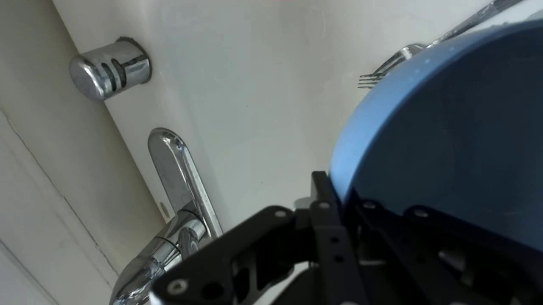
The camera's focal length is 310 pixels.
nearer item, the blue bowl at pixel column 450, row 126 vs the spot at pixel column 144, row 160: The blue bowl at pixel column 450, row 126.
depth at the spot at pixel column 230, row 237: 10 centimeters.
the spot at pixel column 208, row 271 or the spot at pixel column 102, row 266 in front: The spot at pixel column 208, row 271.
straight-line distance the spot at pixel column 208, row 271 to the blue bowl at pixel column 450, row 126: 16 centimeters.
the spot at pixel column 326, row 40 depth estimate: 39 centimeters.
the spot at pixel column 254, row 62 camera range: 38 centimeters.
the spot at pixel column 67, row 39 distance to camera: 34 centimeters.
